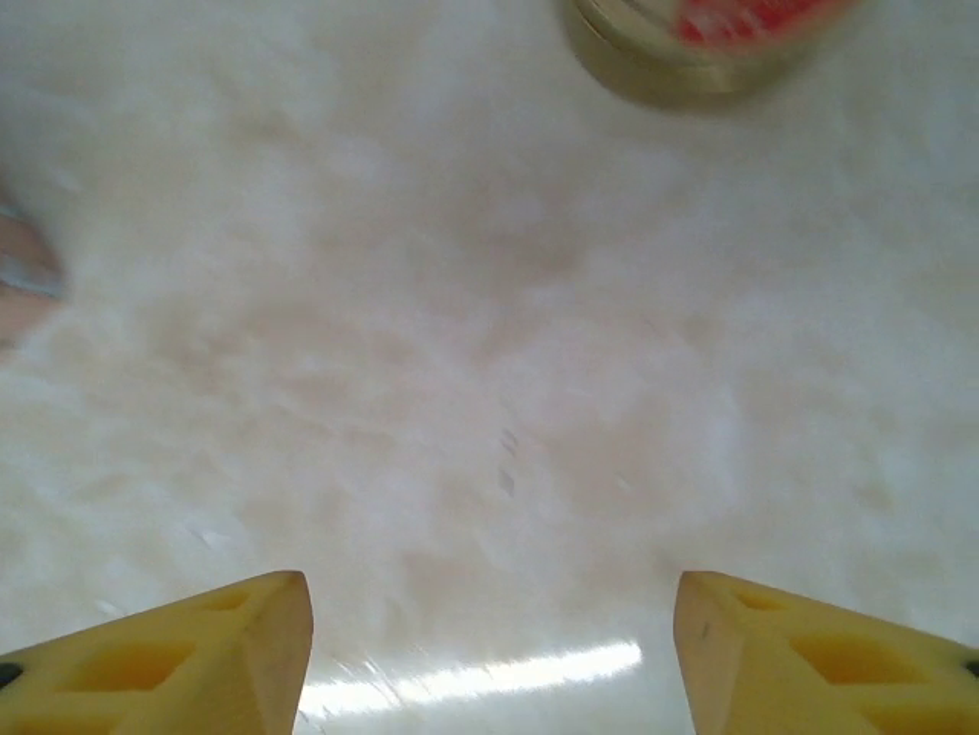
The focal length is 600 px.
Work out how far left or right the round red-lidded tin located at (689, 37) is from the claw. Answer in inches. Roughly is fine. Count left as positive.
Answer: -2
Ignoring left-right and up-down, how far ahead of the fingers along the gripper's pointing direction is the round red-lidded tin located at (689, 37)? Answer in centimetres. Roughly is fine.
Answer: 12
